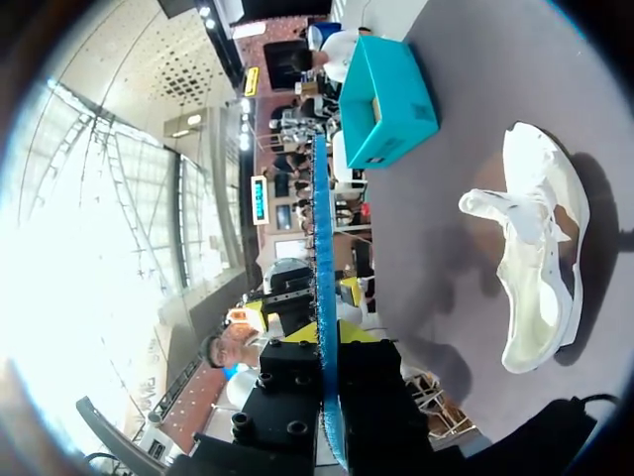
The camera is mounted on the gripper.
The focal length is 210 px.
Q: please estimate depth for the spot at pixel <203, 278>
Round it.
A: 5.93 metres.
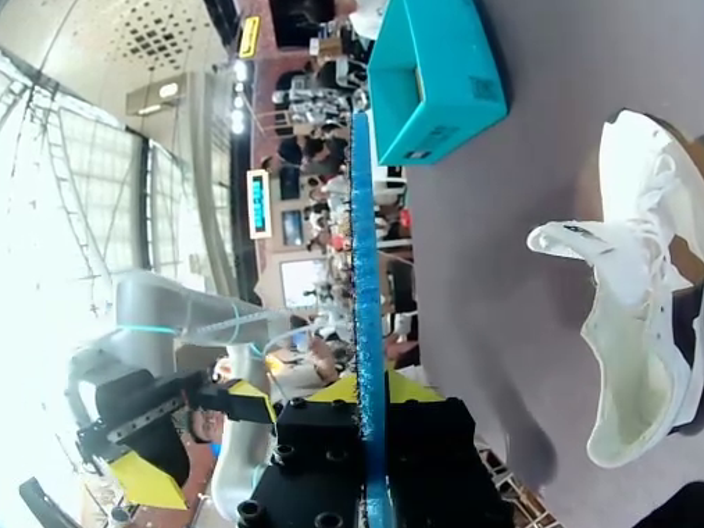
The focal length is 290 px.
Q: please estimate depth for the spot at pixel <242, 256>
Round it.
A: 7.07 metres.
